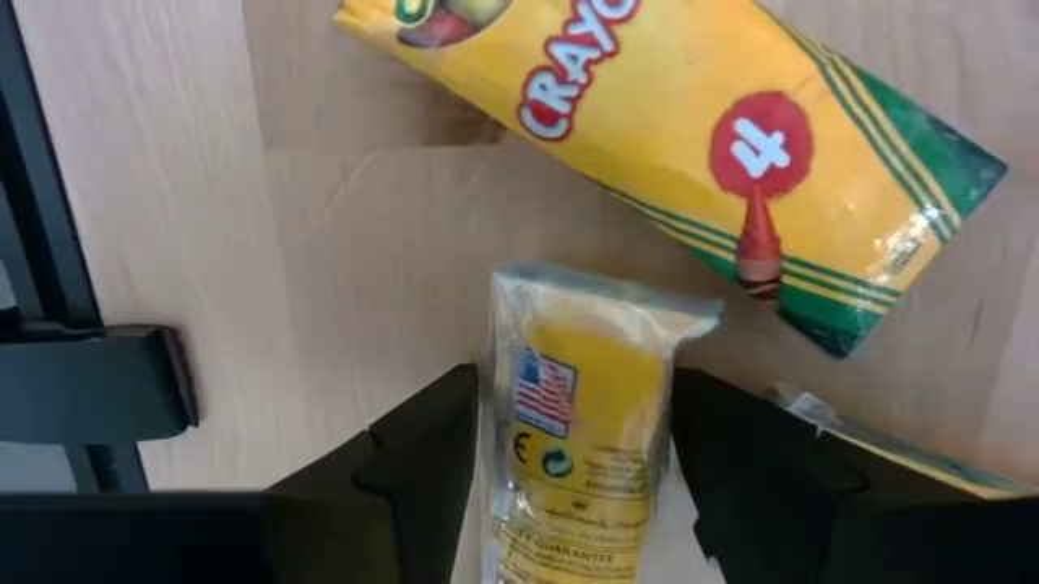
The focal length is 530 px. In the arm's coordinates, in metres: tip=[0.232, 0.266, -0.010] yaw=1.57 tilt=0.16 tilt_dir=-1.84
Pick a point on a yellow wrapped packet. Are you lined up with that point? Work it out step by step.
Yellow wrapped packet: at (583, 437)
Spot straight below the gripper: (572, 384)
Offset right in the picture ≈ 0.003 m
Offset up in the picture ≈ 0.003 m
Picture right, in the arm's axes = (cos(yaw), sin(yaw)) = (cos(1.57), sin(1.57)) = (0.001, 1.000)
Picture up, in the arm's axes = (-sin(yaw), cos(yaw)) = (-1.000, 0.001)
Move = offset right × picture right + offset up × picture up = 0.003 × (0.001, 1.000) + 0.003 × (-1.000, 0.001) = (-0.003, 0.003) m
New position = tip + move = (0.232, 0.266) + (-0.003, 0.003) = (0.229, 0.269) m
Distance to move = √((-0.003)² + 0.003²) = 0.004 m
Lined up (within 0.02 m)? 0.004 < 0.02, so yes
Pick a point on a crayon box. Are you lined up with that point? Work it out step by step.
Crayon box: at (682, 148)
Spot straight below the gripper: (572, 384)
Offset right in the picture ≈ 0.014 m
Offset up in the picture ≈ 0.048 m
Picture right, in the arm's axes = (cos(yaw), sin(yaw)) = (cos(1.57), sin(1.57)) = (0.001, 1.000)
Picture up, in the arm's axes = (-sin(yaw), cos(yaw)) = (-1.000, 0.001)
Move = offset right × picture right + offset up × picture up = 0.014 × (0.001, 1.000) + 0.048 × (-1.000, 0.001) = (-0.048, 0.014) m
New position = tip + move = (0.232, 0.266) + (-0.048, 0.014) = (0.184, 0.280) m
Distance to move = √((-0.048)² + 0.014²) = 0.050 m
Lined up (within 0.02 m)? 0.050 ≥ 0.02, so no
